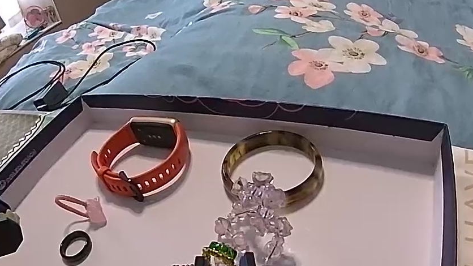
To bring the tray seen at [371, 248] to the orange watch, is the motion to the right or to the left in the image?
left
If the robot picked up the orange watch and carried it over to the tray seen at [371, 248], would it move up or down in the image?
down
Quick one: is the orange watch farther from the lens than the tray seen at [371, 248], or closer?
farther
